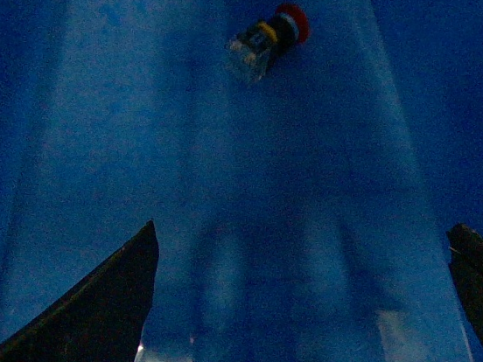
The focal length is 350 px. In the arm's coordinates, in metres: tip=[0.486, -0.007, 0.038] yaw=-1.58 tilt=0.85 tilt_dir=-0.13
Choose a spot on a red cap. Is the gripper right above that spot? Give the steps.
Red cap: pixel (292, 10)
Where the gripper would land: (256, 264)
Offset right in the image ≈ 0.033 m
Offset up in the image ≈ 0.208 m
Image right, in the arm's axes = (cos(yaw), sin(yaw)) = (cos(-1.58), sin(-1.58)) = (-0.009, -1.000)
Image up, in the arm's axes = (-sin(yaw), cos(yaw)) = (1.000, -0.009)
Move = offset right × image right + offset up × image up = 0.033 × (-0.009, -1.000) + 0.208 × (1.000, -0.009) = (0.208, -0.035) m
Target = tip + move = (0.486, -0.007) + (0.208, -0.035) = (0.694, -0.042) m
Length of the move = √(0.208² + (-0.035)²) = 0.211 m
Lined up (within 0.02 m)? 0.211 ≥ 0.02, so no
